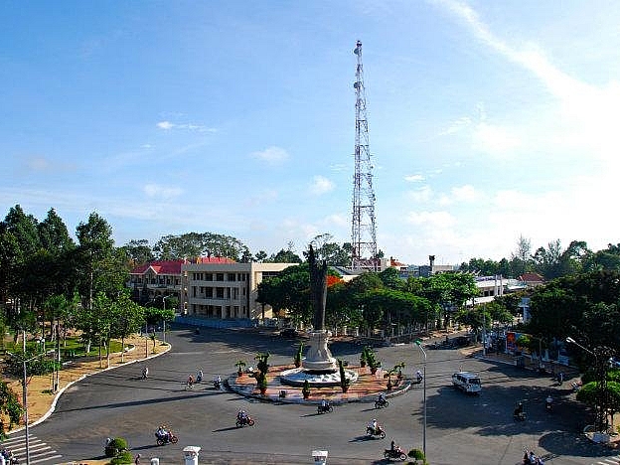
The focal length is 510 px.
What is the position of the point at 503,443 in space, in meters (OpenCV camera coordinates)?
(9.95, 10.89, 26.60)

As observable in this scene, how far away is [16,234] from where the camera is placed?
58.9 metres

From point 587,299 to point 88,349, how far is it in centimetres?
4693

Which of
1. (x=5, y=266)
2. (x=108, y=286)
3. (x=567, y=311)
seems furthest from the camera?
(x=108, y=286)

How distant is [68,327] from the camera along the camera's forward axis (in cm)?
4864

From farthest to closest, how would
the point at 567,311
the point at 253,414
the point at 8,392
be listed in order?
the point at 567,311
the point at 253,414
the point at 8,392

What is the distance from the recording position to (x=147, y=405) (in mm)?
33609

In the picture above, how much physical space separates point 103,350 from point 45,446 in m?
31.5

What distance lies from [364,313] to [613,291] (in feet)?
95.6

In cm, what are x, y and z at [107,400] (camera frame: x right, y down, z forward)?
(-1401, 1167, 3506)

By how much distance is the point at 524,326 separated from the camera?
1761 inches

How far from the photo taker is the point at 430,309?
63.6 meters

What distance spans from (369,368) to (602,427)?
798 inches

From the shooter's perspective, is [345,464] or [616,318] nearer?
[345,464]

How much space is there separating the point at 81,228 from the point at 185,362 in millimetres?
21429

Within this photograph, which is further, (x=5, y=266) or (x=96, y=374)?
(x=5, y=266)

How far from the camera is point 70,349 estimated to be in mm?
54790

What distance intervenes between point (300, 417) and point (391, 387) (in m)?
9.53

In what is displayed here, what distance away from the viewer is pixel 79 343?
58.0 m

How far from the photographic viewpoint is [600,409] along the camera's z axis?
28.5 meters

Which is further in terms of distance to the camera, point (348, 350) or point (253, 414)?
point (348, 350)

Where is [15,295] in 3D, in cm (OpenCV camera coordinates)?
(-3285, 705, 5618)

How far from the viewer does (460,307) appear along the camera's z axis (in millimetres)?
74073
